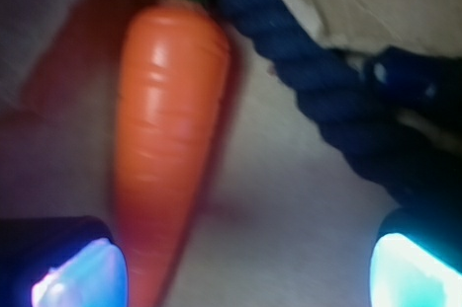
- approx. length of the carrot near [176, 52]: 94 mm
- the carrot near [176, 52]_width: 25 mm
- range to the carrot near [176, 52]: 85 mm
